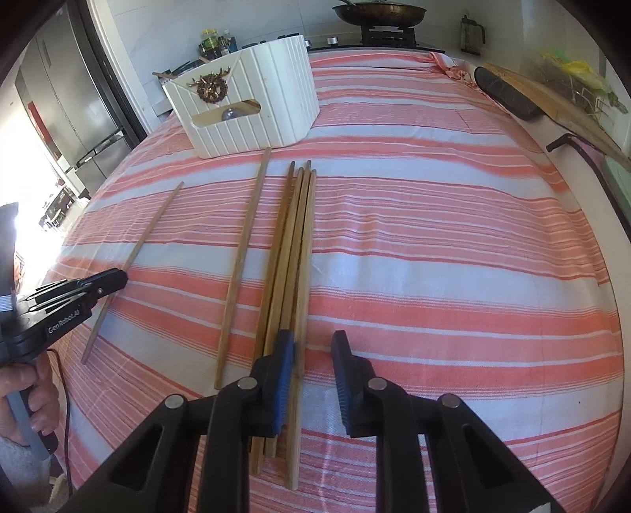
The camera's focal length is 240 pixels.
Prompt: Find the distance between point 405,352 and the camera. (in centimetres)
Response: 11.4 cm

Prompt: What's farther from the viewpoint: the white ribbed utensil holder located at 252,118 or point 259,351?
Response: the white ribbed utensil holder located at 252,118

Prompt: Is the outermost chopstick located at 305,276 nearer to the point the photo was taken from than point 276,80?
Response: yes

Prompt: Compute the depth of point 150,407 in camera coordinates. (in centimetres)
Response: 11.6 cm

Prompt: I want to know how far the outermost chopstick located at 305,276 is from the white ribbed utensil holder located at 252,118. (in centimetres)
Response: 18.9 cm

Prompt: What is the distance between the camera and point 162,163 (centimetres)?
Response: 31.1 cm

